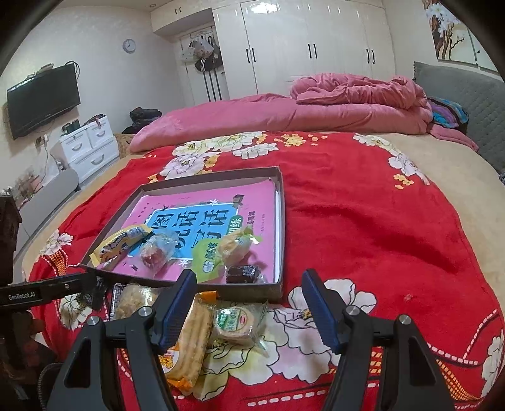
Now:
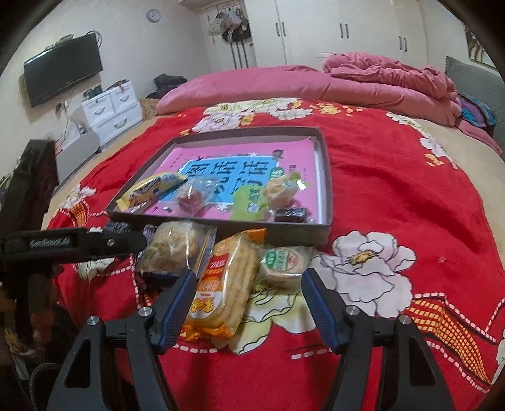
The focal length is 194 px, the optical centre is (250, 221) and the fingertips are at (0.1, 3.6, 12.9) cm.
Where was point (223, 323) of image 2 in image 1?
[182, 377]
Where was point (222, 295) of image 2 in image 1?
[180, 354]
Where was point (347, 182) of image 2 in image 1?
[306, 225]
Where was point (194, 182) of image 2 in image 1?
[155, 240]
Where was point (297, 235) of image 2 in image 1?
[248, 293]
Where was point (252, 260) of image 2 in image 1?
[205, 321]
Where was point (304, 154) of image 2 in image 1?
[263, 198]
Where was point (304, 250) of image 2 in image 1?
[255, 308]
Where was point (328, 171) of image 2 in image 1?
[282, 220]
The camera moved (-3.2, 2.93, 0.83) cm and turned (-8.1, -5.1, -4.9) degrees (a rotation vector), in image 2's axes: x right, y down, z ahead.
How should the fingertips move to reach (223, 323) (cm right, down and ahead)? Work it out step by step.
Match in image 1: (182, 377)
Lens distortion: too large to triangulate
Depth by eye ≈ 11.8 cm
Right of the camera ≈ -1.8 cm
Down from the camera ≈ 6.9 cm
Offset = (right, down, depth) − fingertips = (-1.8, 6.9, 11.8) − (0.1, 3.6, 12.9) = (-1.9, 3.3, -1.1) cm
Is that point where the fingertips would close? no
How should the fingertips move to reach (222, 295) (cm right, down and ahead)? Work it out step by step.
Match in image 1: (180, 354)
Lens distortion: too large to triangulate
Depth by eye ≈ 12.5 cm
Right of the camera ≈ -1.9 cm
Down from the camera ≈ 5.1 cm
Offset = (right, down, depth) − fingertips = (-1.9, 5.1, 12.5) − (0.1, 3.6, 12.9) = (-2.0, 1.5, -0.4) cm
Is that point where the fingertips would close? maybe
